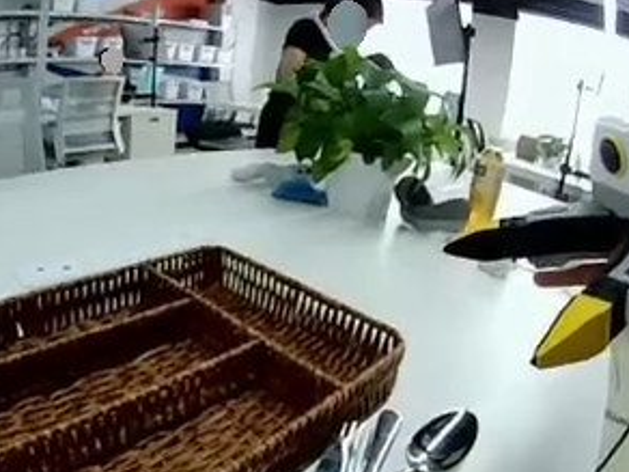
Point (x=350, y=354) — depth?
roughly 40.5 centimetres
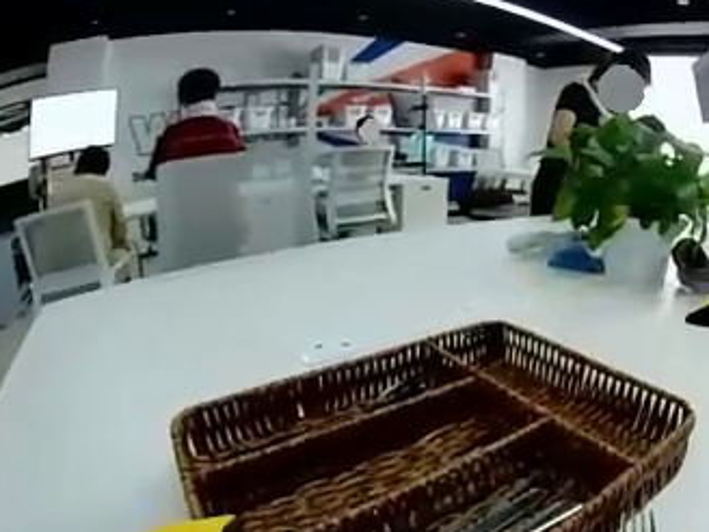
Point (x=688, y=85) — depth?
roughly 340.8 centimetres
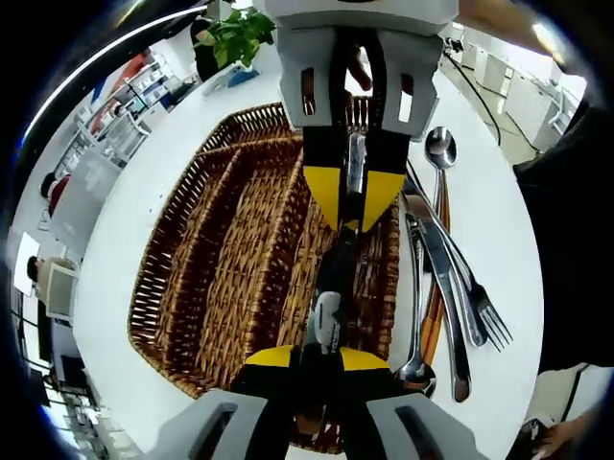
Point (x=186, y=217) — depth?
roughly 24.2 centimetres
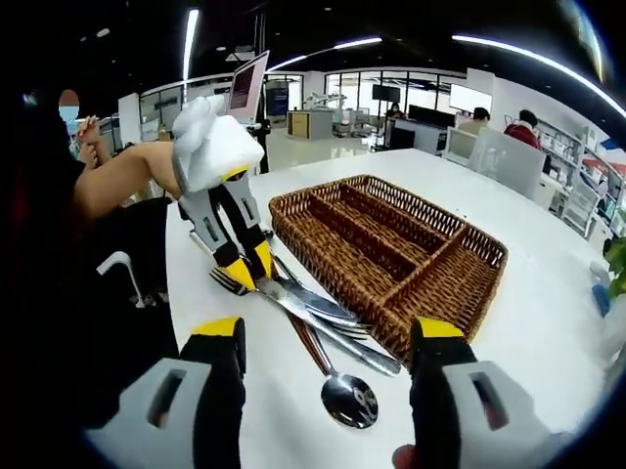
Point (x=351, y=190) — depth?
roughly 41.0 centimetres
